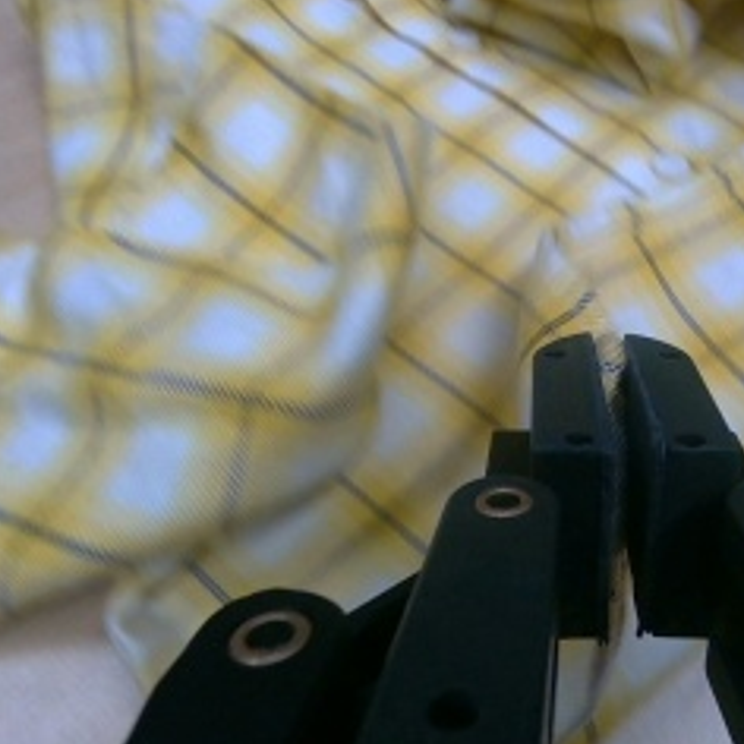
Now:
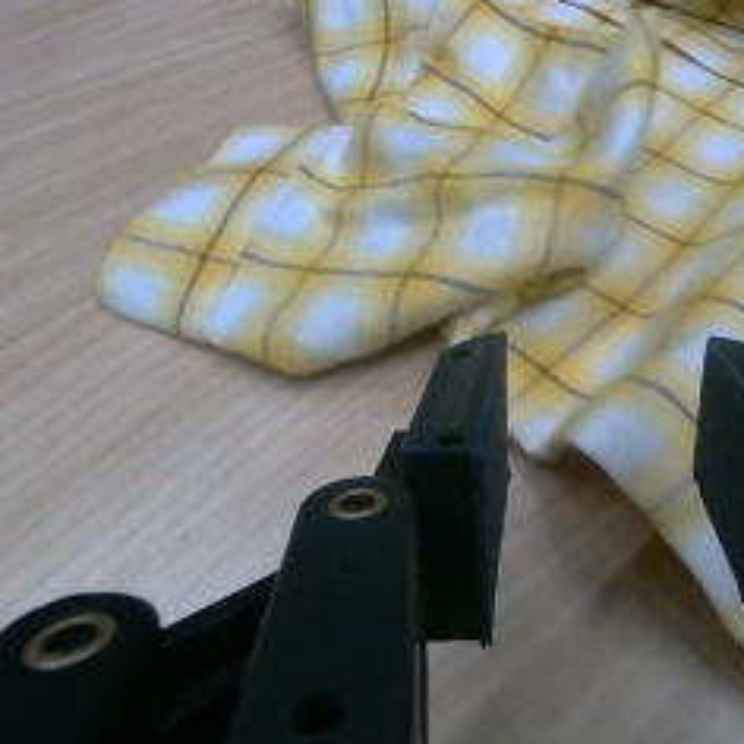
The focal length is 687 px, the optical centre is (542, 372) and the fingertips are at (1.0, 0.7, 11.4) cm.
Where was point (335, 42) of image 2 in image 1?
[71, 96]
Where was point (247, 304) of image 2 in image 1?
out of view
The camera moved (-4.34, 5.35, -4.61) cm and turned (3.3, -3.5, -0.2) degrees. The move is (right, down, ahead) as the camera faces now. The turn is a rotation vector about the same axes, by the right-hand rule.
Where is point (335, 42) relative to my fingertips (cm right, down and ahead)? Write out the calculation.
Match in image 1: (71, 96)
Lens distortion: small
With the camera's turn undone = (71, 96) rotated by (-3.3, 3.5, 0.2) degrees = (140, 149)
Disparity in x = 140 - 335 = -195 px
Pixels from centre = 140 - 542 = -402 px
Depth = (focal length * move right - pixels from centre * move ahead) / disparity = (687 * (-4.34) - (-402) * (-4.61)) / (-195) = (-2981.58 - 1853.22) / (-195) = -4834.8 / (-195) = 24.8 cm
Right of the camera = (x - centre x) * depth / focal length = (335 - 542) * 24.8 / 687 = -7.5 cm
Down from the camera = (y - centre y) * depth / focal length = (42 - 372) * 24.8 / 687 = -11.9 cm
Offset = (right, down, depth) - fingertips = (-7.5, -11.9, 24.8) - (1.0, 0.7, 11.4) = (-8.5, -12.6, 13.4) cm
Between the fingers? no
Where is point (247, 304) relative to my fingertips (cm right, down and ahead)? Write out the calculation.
Match in image 1: out of view, so can't triangulate
Estimated depth: about 17.0 cm
Right of the camera = (x - centre x) * depth / focal length = (247 - 542) * 17.0 / 687 = -7.3 cm
Down from the camera = (y - centre y) * depth / focal length = (304 - 372) * 17.0 / 687 = -1.7 cm
Offset = (right, down, depth) - fingertips = (-7.3, -1.7, 17.0) - (1.0, 0.7, 11.4) = (-8.3, -2.4, 5.6) cm
Between the fingers? no
